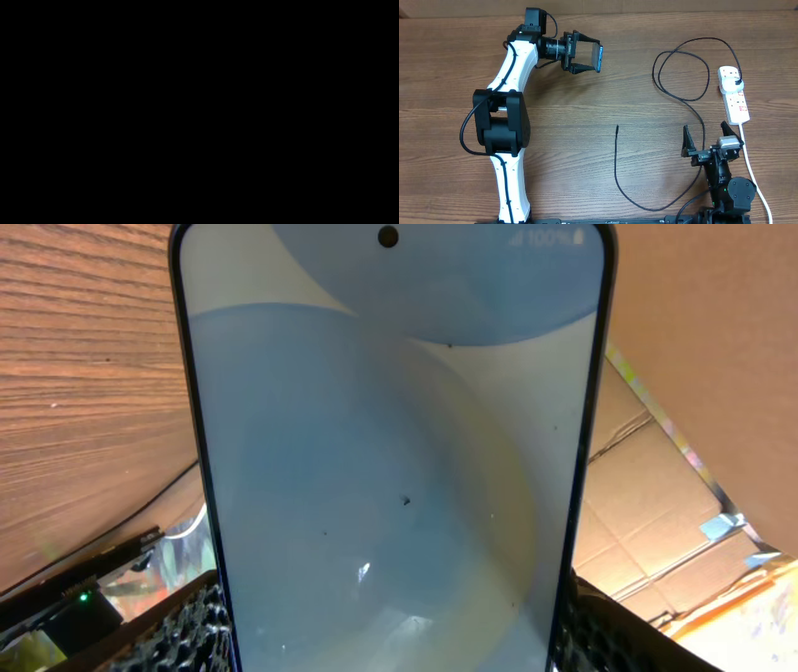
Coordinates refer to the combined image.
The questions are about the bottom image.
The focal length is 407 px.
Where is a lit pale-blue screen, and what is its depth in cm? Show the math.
Position in the image: (393, 461)
Edge pixels: (198, 447), (588, 447)
Size in pixels = 588 − 198 = 390 px
Actual size ≈ 7.2 cm
Distance from the camera = focal length × actual size / size in pixels = 407 × 7.2 / 390 = 7.5 cm
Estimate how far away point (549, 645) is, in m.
0.086
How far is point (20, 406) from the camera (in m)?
0.195
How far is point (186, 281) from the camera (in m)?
0.068
